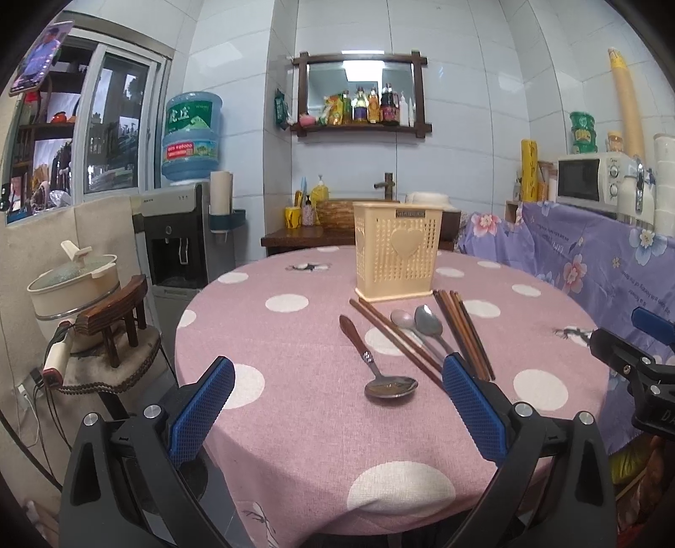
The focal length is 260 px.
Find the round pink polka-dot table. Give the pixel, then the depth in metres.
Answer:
(295, 404), 0.205 metres

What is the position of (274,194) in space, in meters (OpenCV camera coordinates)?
(-0.303, -0.419, 1.148)

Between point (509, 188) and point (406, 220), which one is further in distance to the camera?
point (509, 188)

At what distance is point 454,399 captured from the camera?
3.67 inches

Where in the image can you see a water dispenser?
(182, 236)

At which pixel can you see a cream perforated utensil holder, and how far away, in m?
(398, 252), 0.395 m

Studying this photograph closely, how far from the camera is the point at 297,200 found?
136.0 cm

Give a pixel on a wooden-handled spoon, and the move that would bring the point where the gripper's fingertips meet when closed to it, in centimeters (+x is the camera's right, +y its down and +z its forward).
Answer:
(371, 362), offset (3.6, 4.9, 13.2)

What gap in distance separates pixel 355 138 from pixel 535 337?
4.375ft

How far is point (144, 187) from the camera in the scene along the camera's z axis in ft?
2.823

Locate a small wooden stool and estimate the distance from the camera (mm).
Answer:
(118, 316), 354 mm

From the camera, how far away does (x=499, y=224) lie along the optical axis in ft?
2.891

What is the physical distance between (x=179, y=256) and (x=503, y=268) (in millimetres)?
1131

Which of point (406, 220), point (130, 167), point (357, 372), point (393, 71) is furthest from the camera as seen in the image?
point (393, 71)

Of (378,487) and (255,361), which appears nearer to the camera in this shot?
(378,487)

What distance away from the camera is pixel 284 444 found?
0.163 metres

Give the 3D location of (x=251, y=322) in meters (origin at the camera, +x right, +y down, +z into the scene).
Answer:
(-0.123, 0.056, 0.349)

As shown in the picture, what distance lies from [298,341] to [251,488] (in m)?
0.188

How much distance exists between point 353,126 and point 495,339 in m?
1.265

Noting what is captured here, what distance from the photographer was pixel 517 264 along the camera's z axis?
0.854 m

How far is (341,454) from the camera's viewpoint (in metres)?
0.156

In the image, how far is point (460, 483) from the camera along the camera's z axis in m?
0.120
